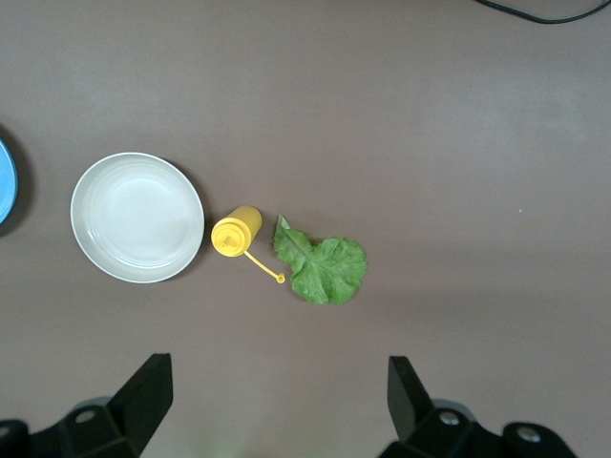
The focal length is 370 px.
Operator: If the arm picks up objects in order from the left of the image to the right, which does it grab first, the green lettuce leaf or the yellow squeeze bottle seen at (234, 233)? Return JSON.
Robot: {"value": "the yellow squeeze bottle"}
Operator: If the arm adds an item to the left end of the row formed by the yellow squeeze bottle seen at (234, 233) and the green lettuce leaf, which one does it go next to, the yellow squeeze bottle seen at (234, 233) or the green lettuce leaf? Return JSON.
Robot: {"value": "the yellow squeeze bottle"}
